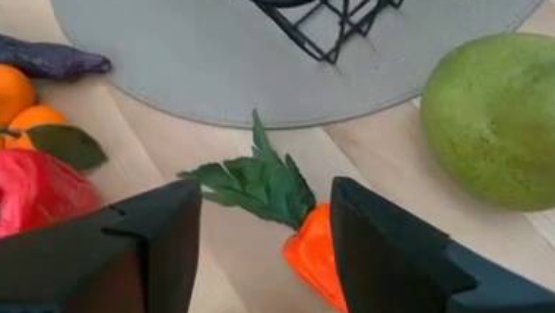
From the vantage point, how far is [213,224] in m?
0.283

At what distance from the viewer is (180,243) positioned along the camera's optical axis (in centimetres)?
8.4

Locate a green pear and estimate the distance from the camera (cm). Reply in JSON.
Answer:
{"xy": [519, 122], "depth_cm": 19.5}

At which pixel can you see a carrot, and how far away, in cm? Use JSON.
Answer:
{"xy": [305, 236], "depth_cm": 23.3}

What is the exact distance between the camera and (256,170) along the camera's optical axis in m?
0.234

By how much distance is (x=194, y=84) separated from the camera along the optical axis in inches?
11.75

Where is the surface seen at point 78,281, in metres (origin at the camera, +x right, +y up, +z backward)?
(-0.019, -0.012, -0.044)

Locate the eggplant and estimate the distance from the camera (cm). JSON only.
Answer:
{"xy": [0, 50], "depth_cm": 30.3}

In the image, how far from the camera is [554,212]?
0.254 m

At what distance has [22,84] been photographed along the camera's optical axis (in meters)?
0.292

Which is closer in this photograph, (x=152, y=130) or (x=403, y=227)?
(x=403, y=227)

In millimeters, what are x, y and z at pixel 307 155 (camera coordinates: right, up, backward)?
(16, 1, -281)

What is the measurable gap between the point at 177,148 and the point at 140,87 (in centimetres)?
5.0

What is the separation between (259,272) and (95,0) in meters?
0.221

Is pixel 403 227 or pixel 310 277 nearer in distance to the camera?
pixel 403 227

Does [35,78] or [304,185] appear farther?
[35,78]

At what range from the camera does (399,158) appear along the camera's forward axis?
0.891 feet

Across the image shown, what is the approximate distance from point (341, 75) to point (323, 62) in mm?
14

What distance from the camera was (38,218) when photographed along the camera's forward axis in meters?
0.219

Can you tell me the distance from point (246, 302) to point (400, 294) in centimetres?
21.2
